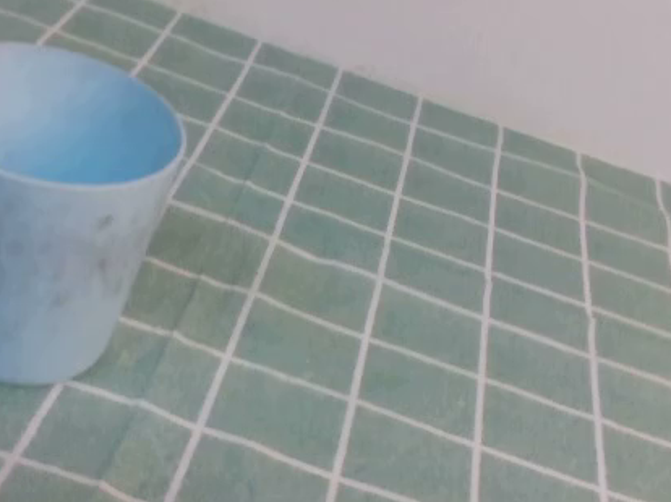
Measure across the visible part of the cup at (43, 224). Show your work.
Physical span ~ 10.7 cm
Edges: (43, 47), (43, 382)
Apparent span = 382 - 47 = 335 px
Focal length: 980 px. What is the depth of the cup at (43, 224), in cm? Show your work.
Distance = focal length * physical span / apparent span = 980 * 10.7 / 335 = 31.3 cm
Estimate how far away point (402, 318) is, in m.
0.411
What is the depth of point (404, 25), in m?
0.554
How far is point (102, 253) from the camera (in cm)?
28.0
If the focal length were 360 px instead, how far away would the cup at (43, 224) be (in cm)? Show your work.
Distance = focal length * physical span / apparent span = 360 * 10.7 / 335 = 11.5 cm
